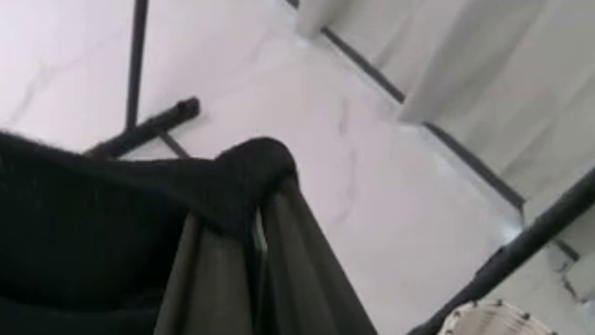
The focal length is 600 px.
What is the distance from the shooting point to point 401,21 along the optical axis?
1.560 meters

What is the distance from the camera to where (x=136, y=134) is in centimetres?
130.6

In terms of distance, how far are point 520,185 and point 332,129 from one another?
45.8cm

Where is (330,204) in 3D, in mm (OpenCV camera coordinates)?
(69, 85, 1389)

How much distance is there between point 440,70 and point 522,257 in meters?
0.822

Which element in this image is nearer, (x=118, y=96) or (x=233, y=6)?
(x=118, y=96)

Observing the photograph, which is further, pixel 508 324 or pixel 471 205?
pixel 471 205

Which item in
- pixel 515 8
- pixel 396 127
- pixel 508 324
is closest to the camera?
pixel 508 324

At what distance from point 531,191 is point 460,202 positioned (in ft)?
0.522

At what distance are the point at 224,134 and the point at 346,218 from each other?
1.146 feet

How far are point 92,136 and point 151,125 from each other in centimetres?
13.7

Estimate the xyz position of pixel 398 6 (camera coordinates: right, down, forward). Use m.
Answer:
(0.238, -0.396, 1.546)

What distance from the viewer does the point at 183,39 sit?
1587 mm

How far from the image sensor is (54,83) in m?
1.371

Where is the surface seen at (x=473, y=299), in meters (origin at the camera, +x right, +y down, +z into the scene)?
(0.221, 0.171, 0.805)

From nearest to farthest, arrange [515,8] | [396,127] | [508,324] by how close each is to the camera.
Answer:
[508,324] < [515,8] < [396,127]

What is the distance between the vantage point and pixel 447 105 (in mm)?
1540

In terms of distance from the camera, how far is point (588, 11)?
125.0 cm

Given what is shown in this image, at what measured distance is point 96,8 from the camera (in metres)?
1.560

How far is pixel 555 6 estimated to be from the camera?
1288mm

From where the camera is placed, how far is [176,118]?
138.8cm

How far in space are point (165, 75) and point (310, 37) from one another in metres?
0.446
